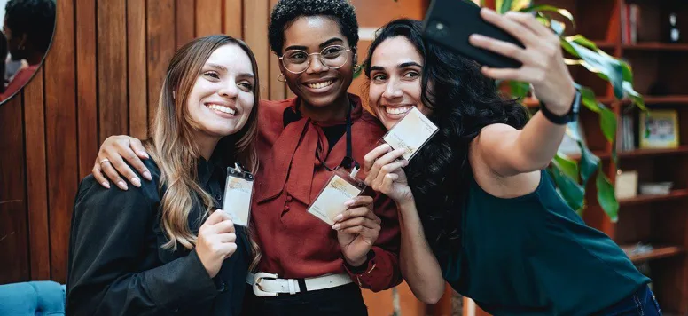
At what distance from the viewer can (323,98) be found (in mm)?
1733

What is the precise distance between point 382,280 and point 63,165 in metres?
1.31

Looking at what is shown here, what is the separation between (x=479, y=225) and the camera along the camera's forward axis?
1.49m

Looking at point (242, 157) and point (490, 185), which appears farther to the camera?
point (242, 157)

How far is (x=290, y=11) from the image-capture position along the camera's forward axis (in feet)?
5.78

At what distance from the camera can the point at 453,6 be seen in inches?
38.9

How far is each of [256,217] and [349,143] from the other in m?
0.34

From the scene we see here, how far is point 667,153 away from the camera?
4.93 meters

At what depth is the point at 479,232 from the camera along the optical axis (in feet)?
4.90

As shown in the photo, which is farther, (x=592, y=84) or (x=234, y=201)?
(x=592, y=84)

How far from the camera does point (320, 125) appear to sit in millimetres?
1785

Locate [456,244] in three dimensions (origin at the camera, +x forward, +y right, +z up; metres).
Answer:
(1.63, 0.30, -0.23)

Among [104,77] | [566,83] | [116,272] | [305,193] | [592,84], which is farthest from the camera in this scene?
[592,84]

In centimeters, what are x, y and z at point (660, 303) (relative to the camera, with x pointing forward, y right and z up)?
(521, 275, -126)

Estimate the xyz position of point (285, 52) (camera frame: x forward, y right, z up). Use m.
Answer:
(1.77, -0.17, 0.31)

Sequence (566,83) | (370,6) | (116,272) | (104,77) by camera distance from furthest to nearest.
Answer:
(370,6)
(104,77)
(116,272)
(566,83)

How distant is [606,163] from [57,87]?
3.87 metres

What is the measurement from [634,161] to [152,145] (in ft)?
15.3

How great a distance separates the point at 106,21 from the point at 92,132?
0.42 metres

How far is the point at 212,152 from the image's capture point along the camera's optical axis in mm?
1639

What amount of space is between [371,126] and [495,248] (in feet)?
1.68

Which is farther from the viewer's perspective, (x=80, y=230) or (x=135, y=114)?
(x=135, y=114)

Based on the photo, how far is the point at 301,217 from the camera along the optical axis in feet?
5.36
